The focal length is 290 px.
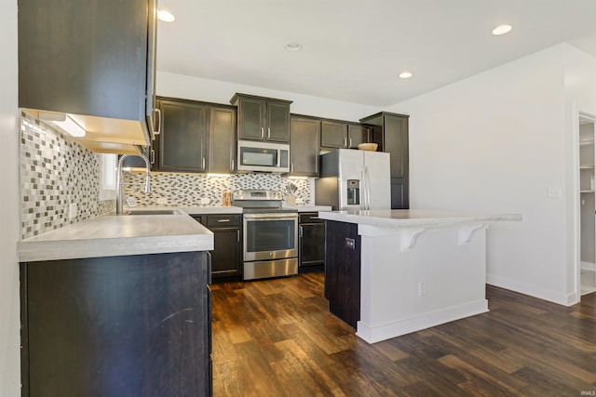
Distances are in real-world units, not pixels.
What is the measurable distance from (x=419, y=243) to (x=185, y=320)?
1.97 m

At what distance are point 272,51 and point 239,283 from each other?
2810mm

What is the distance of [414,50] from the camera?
129 inches

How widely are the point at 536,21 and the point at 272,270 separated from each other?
3.82 metres

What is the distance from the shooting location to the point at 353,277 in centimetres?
243

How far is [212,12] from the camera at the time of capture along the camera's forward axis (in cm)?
261

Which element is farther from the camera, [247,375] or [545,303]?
[545,303]

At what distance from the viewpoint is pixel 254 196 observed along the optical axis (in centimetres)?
423

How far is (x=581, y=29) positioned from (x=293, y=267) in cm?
398

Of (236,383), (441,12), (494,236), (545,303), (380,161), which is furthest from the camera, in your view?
(380,161)

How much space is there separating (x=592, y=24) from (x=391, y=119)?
2.45 m

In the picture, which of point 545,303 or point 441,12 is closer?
point 441,12

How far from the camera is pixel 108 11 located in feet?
3.45

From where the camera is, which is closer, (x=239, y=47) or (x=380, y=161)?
(x=239, y=47)

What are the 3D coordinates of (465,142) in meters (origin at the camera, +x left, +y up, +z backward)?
(-2.28, 0.76, -4.01)

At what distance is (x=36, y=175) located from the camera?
3.63 ft

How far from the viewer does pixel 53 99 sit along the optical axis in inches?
39.6

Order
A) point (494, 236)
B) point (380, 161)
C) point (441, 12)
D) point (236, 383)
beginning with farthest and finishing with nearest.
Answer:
point (380, 161) → point (494, 236) → point (441, 12) → point (236, 383)

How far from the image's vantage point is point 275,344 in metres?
2.18

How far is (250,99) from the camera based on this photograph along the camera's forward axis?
4.02 m

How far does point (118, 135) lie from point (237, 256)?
8.15 feet

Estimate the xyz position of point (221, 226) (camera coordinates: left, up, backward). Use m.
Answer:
(0.96, -0.35, -3.70)

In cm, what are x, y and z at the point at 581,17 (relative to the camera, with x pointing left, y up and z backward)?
(-254, 163, -264)
